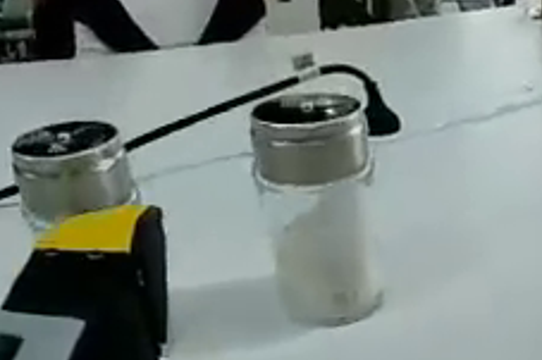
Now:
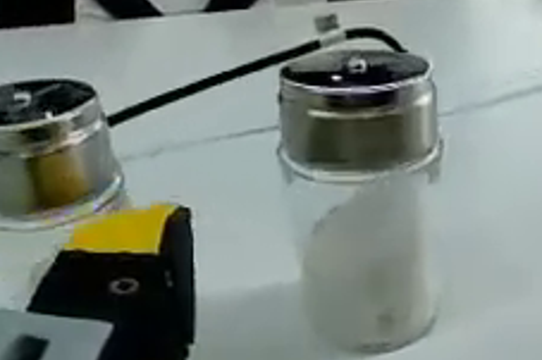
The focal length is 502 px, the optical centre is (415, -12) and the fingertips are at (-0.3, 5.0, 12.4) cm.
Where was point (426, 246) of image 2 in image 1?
[367, 242]
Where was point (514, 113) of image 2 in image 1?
[498, 128]
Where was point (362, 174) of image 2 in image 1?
[315, 187]
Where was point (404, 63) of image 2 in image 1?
[345, 106]
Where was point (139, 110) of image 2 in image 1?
[148, 138]
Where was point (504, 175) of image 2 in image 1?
[490, 182]
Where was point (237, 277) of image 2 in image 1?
[225, 270]
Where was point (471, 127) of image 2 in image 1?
[460, 141]
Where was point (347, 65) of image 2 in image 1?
[300, 105]
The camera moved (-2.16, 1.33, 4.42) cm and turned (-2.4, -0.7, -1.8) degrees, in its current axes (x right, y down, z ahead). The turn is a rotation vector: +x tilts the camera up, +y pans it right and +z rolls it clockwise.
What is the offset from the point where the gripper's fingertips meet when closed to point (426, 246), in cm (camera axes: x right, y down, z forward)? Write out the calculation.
Match in image 1: (367, 242)
Lens distortion: too large to triangulate
Depth by eye: about 13.1 cm
Right of the camera: about 0.3 cm
Down from the camera: about 7.4 cm
Offset = (right, down, depth) - fingertips = (0.3, 7.4, 13.1) - (-0.3, 5.0, 12.4) = (0.6, 2.4, 0.7) cm
Between the fingers? no
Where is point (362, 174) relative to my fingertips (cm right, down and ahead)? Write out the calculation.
Match in image 1: (315, 187)
Lens distortion: too large to triangulate
Depth by eye: about 11.6 cm
Right of the camera: about -1.3 cm
Down from the camera: about 4.5 cm
Offset = (right, down, depth) - fingertips = (-1.3, 4.5, 11.6) - (-0.3, 5.0, 12.4) = (-1.0, -0.5, -0.8) cm
Between the fingers? yes
